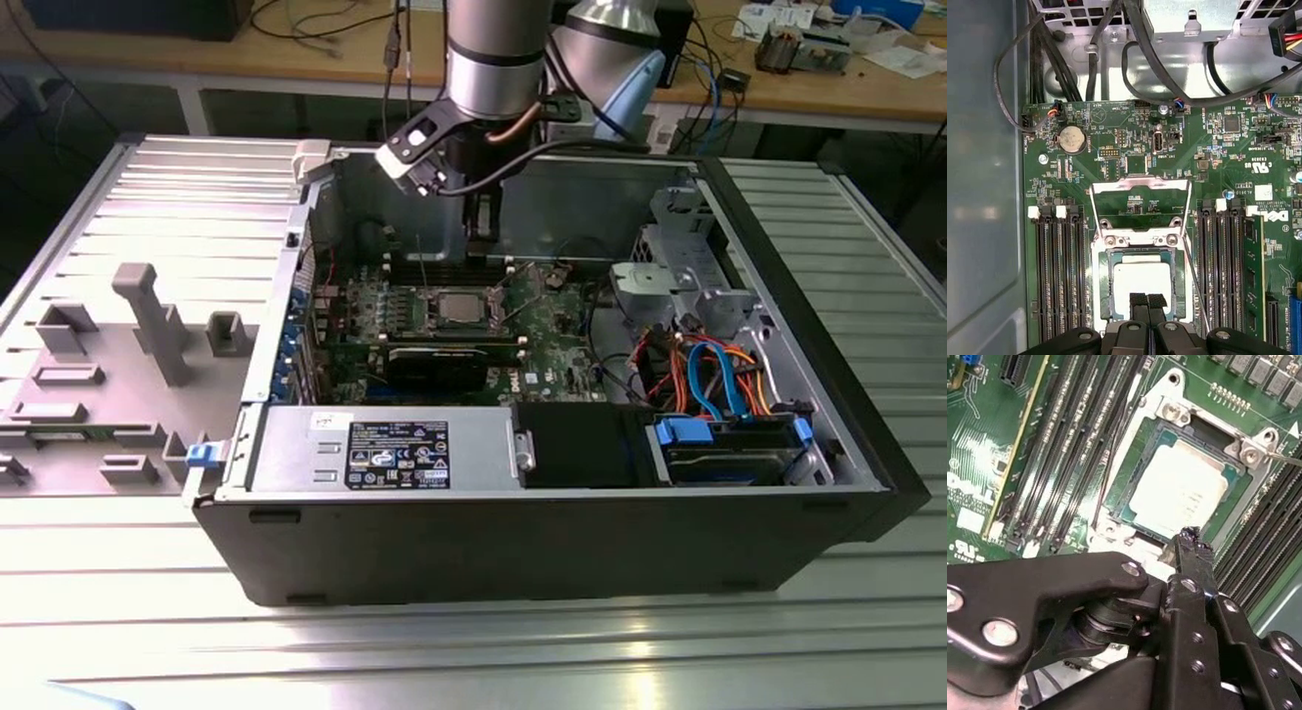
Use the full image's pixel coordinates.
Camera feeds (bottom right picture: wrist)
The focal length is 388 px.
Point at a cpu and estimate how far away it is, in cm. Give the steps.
Position in the image: (1176, 492)
Opposite edges: (1155, 531), (1199, 457)
Span in pixels = sqrt((1199 - 1155)**2 + (531 - 457)**2) = 86 px
Real span ~ 4.6 cm
Distance from the camera = focal length * real span / span in pixels = 388 * 4.6 / 86 = 20.8 cm
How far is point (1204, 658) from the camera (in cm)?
8.9
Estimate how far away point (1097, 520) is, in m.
0.21
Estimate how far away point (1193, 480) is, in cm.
19.9
